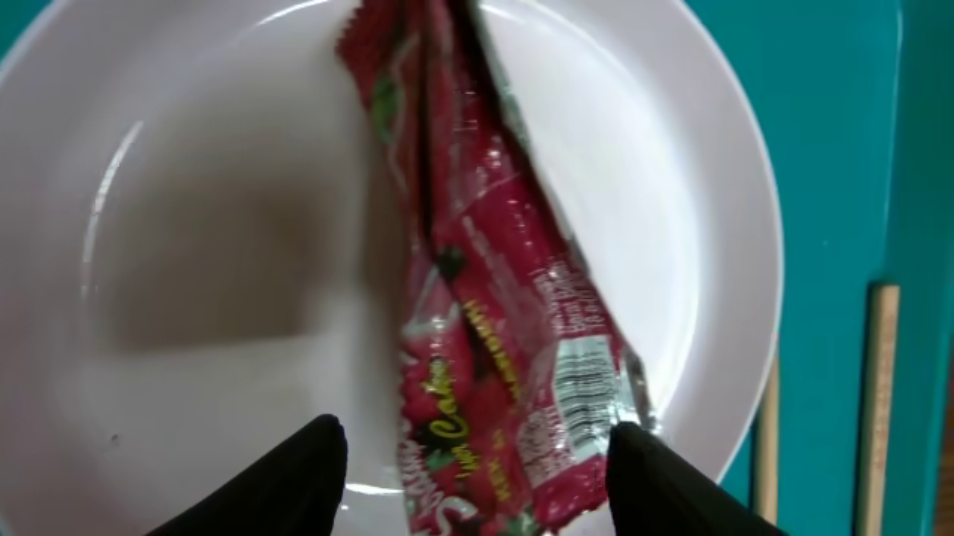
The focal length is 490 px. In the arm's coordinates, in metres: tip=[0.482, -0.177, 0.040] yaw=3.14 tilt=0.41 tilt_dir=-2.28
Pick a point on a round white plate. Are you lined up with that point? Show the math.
Round white plate: pixel (200, 222)
Spot straight below the gripper: (467, 428)
Offset right in the picture ≈ -0.055 m
Offset up in the picture ≈ 0.042 m
Picture right, in the arm's axes = (cos(yaw), sin(yaw)) = (cos(3.14), sin(3.14)) = (-1.000, 0.002)
Picture up, in the arm's axes = (-sin(yaw), cos(yaw)) = (-0.002, -1.000)
Move = offset right × picture right + offset up × picture up = -0.055 × (-1.000, 0.002) + 0.042 × (-0.002, -1.000) = (0.055, -0.042) m
New position = tip + move = (0.482, -0.177) + (0.055, -0.042) = (0.537, -0.219) m
Distance to move = √(0.055² + (-0.042)²) = 0.069 m
Lined up (within 0.02 m)? 0.069 ≥ 0.02, so no
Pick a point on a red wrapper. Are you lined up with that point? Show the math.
Red wrapper: pixel (515, 386)
Spot straight below the gripper: (467, 428)
Offset right in the picture ≈ 0.008 m
Offset up in the picture ≈ 0.010 m
Picture right, in the arm's axes = (cos(yaw), sin(yaw)) = (cos(3.14), sin(3.14)) = (-1.000, 0.002)
Picture up, in the arm's axes = (-sin(yaw), cos(yaw)) = (-0.002, -1.000)
Move = offset right × picture right + offset up × picture up = 0.008 × (-1.000, 0.002) + 0.010 × (-0.002, -1.000) = (-0.008, -0.010) m
New position = tip + move = (0.482, -0.177) + (-0.008, -0.010) = (0.474, -0.187) m
Distance to move = √((-0.008)² + (-0.010)²) = 0.013 m
Lined up (within 0.02 m)? 0.013 < 0.02, so yes
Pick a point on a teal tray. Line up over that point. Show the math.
Teal tray: pixel (839, 60)
Spot straight below the gripper: (467, 428)
Offset right in the picture ≈ 0.128 m
Offset up in the picture ≈ 0.091 m
Picture right, in the arm's axes = (cos(yaw), sin(yaw)) = (cos(3.14), sin(3.14)) = (-1.000, 0.002)
Picture up, in the arm's axes = (-sin(yaw), cos(yaw)) = (-0.002, -1.000)
Move = offset right × picture right + offset up × picture up = 0.128 × (-1.000, 0.002) + 0.091 × (-0.002, -1.000) = (-0.128, -0.091) m
New position = tip + move = (0.482, -0.177) + (-0.128, -0.091) = (0.354, -0.268) m
Distance to move = √((-0.128)² + (-0.091)²) = 0.157 m
Already lined up (within 0.02 m)? 0.157 ≥ 0.02, so no
